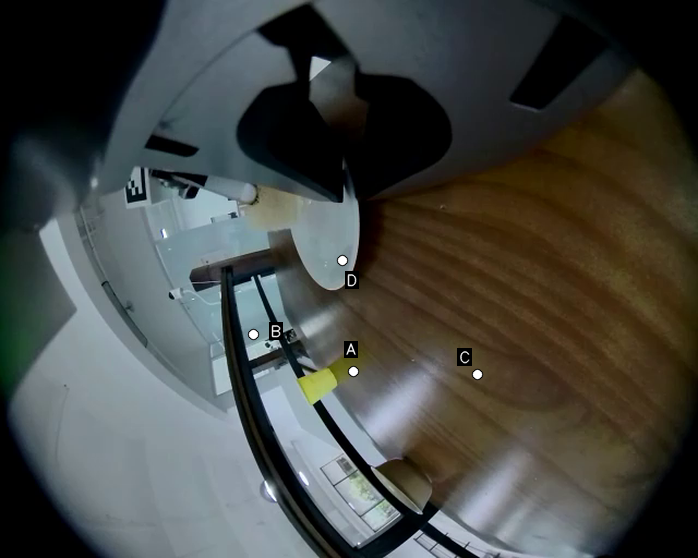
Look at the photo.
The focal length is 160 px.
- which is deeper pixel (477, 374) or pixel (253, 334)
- pixel (253, 334)
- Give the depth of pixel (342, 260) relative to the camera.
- approx. 15.2 cm
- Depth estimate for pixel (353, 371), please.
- approx. 23.3 cm
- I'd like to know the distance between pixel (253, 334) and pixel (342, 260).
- approx. 452.8 cm
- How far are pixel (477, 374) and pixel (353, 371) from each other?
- approx. 19.0 cm
